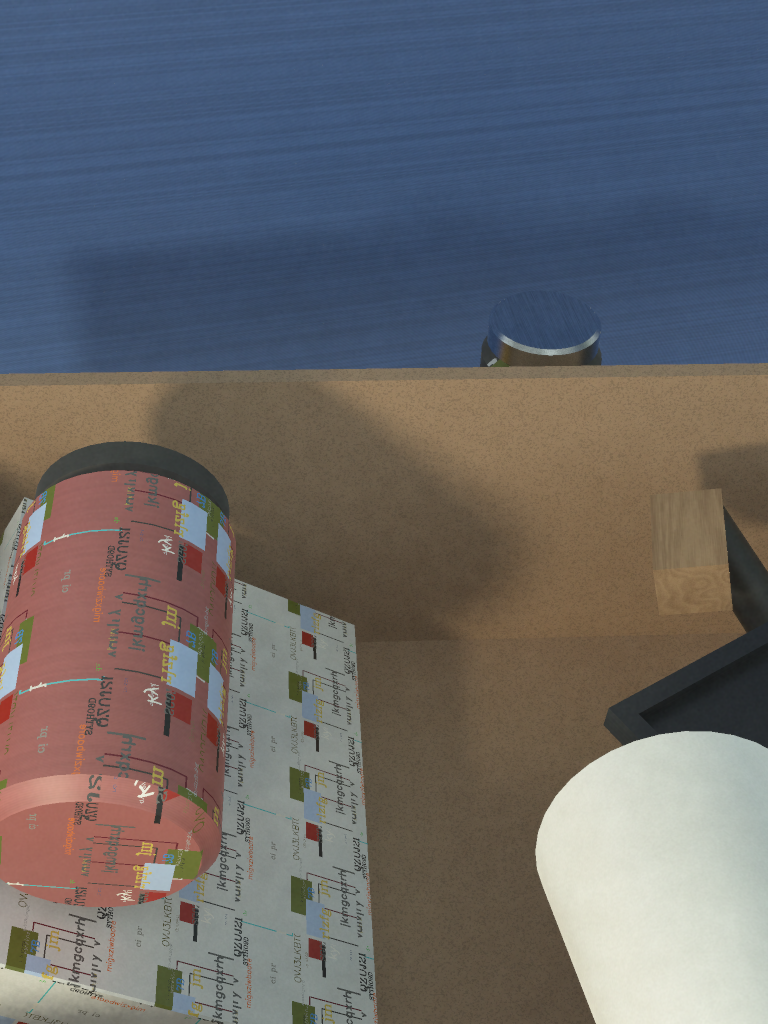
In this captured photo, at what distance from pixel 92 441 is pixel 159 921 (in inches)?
9.09

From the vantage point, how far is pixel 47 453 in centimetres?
66.0

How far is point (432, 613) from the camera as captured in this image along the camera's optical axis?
74.3 cm

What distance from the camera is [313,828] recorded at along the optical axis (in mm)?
590

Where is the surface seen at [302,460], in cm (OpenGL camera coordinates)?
(-3.8, 2.4, -67.1)

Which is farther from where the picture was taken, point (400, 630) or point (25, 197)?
point (25, 197)

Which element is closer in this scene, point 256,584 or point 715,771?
point 715,771

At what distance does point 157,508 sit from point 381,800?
22.2 cm

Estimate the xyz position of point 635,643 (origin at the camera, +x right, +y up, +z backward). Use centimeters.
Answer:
(13.1, -6.8, -75.8)

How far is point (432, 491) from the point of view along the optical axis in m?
0.688

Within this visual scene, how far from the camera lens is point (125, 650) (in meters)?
0.478

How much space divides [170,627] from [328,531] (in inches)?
8.51

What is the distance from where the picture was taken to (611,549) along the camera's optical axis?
0.720 meters

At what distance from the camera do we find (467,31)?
0.808m

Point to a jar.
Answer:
(116, 678)

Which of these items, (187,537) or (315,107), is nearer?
(187,537)

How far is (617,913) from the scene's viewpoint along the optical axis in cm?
41.4

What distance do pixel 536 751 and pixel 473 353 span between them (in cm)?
33.7
